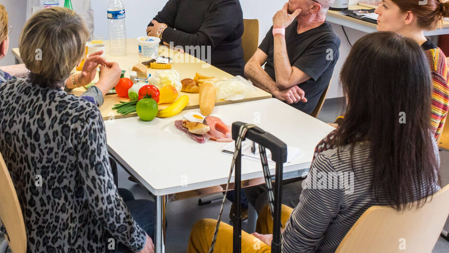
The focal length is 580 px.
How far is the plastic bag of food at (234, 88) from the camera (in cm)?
251.2
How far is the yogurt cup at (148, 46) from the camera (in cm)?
302.3
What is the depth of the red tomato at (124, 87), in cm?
246.3
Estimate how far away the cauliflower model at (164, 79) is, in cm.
244.9
